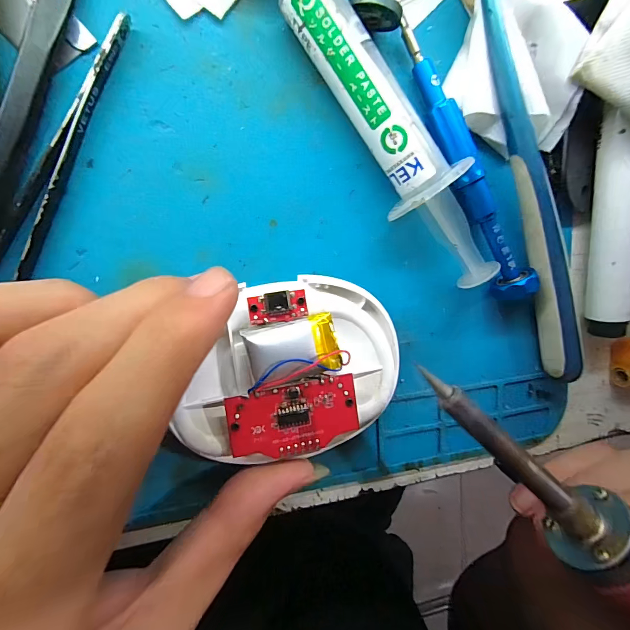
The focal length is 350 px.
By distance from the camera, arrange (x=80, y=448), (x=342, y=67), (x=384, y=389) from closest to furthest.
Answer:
(x=80, y=448) → (x=342, y=67) → (x=384, y=389)

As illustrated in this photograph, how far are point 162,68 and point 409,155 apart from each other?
8.3 centimetres

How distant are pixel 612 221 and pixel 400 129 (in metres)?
0.10

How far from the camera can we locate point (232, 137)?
116mm

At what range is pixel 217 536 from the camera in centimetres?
10.6

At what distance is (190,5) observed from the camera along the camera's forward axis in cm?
10.4

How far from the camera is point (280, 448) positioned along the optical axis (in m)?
0.12

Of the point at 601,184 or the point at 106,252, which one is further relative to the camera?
the point at 601,184

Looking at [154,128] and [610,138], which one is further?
[610,138]

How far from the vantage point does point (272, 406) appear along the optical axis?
11.6cm

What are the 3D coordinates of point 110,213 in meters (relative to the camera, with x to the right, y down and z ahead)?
(-0.066, -0.033, 0.112)

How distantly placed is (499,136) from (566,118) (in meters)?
0.03

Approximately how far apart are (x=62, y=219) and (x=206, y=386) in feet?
0.23

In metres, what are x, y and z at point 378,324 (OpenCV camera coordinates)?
(0.024, 0.003, 0.130)

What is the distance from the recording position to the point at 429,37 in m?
0.12

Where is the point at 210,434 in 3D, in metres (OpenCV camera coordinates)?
(-0.034, 0.039, 0.117)

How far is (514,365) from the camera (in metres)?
0.15

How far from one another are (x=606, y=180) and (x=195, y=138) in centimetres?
15.8

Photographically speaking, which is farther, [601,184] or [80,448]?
[601,184]

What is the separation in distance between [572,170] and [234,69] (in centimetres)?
13.9

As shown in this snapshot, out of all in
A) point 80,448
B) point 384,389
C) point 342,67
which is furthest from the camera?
point 384,389

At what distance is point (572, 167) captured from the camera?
14.3 centimetres

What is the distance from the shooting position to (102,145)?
10.8 cm
